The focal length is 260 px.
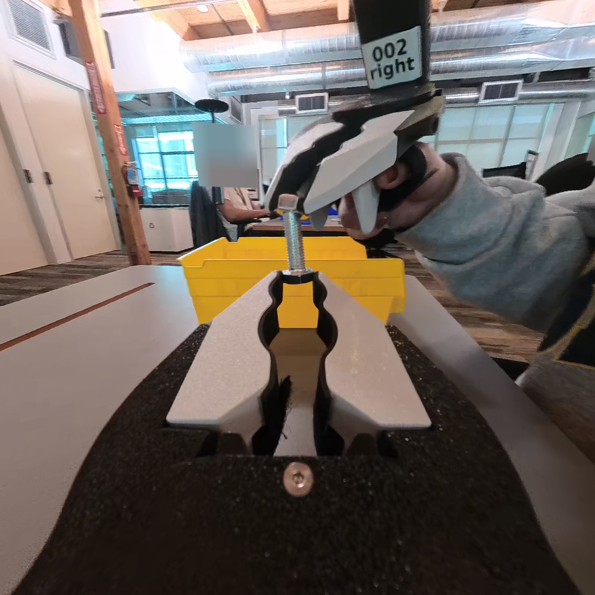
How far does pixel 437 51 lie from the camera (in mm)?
3777

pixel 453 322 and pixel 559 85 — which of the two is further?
pixel 559 85

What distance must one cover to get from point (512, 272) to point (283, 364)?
25.6 cm

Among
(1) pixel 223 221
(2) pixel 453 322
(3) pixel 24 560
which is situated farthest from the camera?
(1) pixel 223 221

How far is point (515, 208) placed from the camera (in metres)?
0.24

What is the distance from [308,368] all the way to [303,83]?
222.26 inches

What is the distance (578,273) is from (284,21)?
5715 mm

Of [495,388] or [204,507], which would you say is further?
[495,388]

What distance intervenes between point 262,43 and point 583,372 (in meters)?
5.12

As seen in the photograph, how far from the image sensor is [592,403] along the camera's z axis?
0.20 meters

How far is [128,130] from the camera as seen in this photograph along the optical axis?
16.397ft

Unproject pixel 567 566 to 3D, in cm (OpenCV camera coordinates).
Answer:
(13.4, 13.4, 12.7)

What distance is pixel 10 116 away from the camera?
299.2 centimetres

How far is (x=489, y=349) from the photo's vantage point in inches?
61.30

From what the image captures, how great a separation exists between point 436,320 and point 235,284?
0.30m

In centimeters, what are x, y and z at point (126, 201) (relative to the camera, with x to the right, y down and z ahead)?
(-207.2, -114.3, 311.1)

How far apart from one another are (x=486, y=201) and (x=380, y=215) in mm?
102

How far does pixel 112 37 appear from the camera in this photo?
147.23 inches

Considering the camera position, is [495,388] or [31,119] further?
[31,119]

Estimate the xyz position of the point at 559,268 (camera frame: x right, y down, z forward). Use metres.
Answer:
(0.259, -0.028, 0.257)

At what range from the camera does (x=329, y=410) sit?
7.2 centimetres

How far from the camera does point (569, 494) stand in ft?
0.52

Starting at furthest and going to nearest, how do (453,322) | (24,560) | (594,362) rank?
(453,322) → (594,362) → (24,560)
